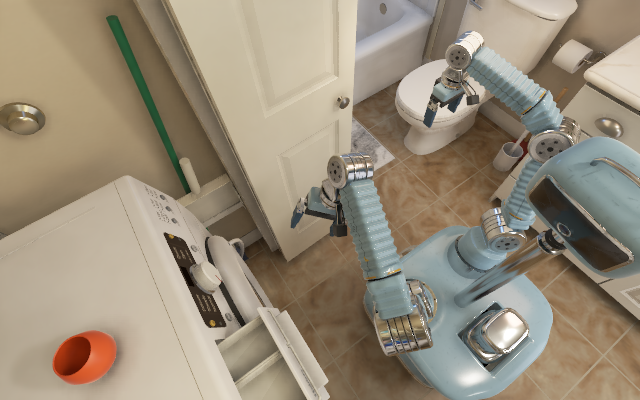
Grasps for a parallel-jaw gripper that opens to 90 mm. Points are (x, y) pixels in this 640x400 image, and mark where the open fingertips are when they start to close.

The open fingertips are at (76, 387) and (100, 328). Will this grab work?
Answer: Yes

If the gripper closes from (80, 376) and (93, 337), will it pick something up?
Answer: No

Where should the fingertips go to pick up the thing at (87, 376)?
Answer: [[74, 387], [96, 327]]

